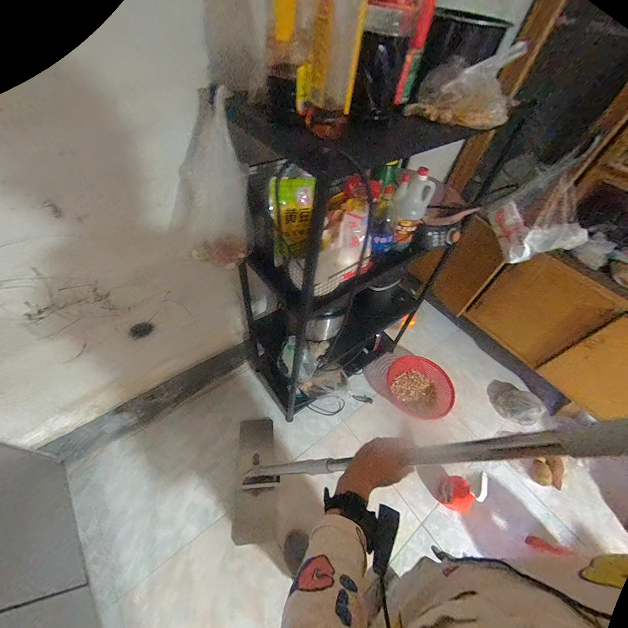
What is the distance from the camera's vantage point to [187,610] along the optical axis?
0.870 meters

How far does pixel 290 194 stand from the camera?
0.577 metres

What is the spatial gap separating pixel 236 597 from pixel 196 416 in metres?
0.645

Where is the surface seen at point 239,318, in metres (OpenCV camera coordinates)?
(-0.293, 0.017, 1.065)

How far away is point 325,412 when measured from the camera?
4.303ft

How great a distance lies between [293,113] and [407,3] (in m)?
0.198

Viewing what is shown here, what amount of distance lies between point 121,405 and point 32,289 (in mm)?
620

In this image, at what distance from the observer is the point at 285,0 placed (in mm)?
337

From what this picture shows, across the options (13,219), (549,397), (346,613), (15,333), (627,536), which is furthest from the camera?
(549,397)

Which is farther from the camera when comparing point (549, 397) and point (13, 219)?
point (549, 397)

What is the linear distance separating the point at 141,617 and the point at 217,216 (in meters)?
1.237

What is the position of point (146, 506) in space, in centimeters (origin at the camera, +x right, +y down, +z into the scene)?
(-64.8, 74.1, 104.5)

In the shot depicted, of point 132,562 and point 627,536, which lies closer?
point 132,562

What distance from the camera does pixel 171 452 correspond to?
45.69 inches

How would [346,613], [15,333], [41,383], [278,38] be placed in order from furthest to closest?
[41,383], [15,333], [278,38], [346,613]

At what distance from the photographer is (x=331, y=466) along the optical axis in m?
0.620

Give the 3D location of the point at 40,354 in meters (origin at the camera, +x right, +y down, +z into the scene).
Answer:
(-0.690, 0.103, 0.683)

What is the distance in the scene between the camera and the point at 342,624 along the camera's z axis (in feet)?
0.842

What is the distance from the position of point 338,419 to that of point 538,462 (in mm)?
950

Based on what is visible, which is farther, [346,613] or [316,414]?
[316,414]

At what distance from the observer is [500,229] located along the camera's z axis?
3.641 ft

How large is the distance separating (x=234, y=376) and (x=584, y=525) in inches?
64.22

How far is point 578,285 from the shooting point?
110.1cm
